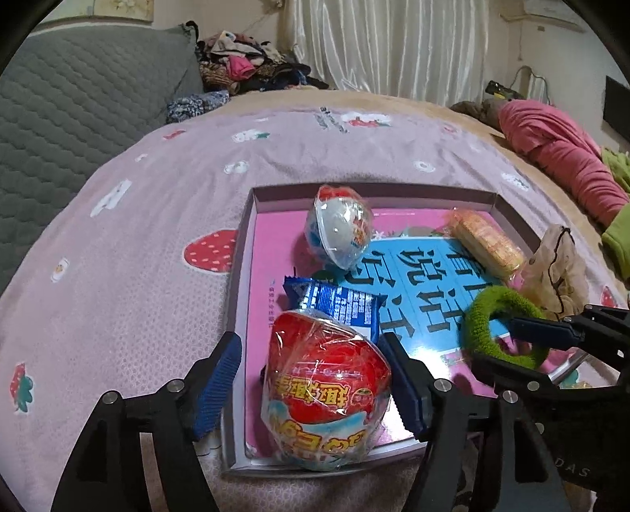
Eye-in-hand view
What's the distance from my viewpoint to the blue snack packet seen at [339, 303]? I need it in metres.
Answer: 0.143 metres
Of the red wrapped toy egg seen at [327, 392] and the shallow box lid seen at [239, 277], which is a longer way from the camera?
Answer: the shallow box lid
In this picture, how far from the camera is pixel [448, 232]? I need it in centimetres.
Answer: 23.3 centimetres
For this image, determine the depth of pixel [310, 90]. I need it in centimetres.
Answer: 112.6 centimetres
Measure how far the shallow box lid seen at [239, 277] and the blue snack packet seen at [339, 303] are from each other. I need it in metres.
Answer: 0.071 metres
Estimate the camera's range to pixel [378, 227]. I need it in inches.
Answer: 9.2 inches
